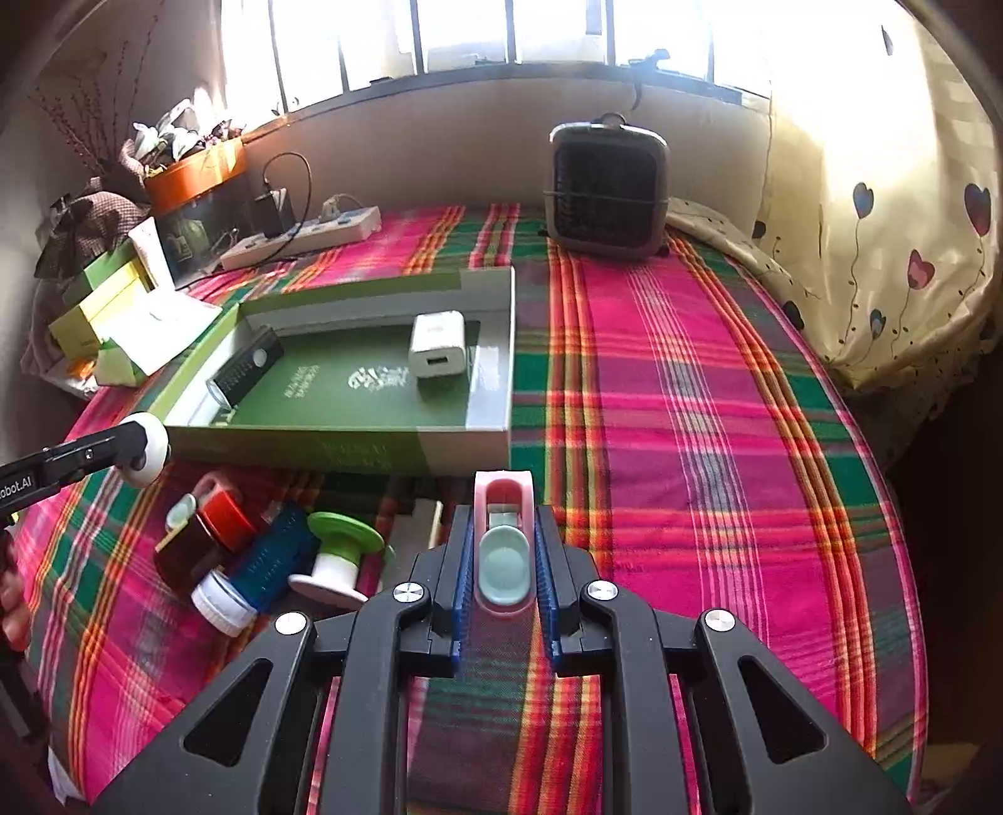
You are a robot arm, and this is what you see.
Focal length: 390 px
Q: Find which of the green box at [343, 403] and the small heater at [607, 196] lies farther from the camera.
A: the small heater
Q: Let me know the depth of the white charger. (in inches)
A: ~9 in
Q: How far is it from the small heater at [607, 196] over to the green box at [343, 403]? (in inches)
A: ~11 in
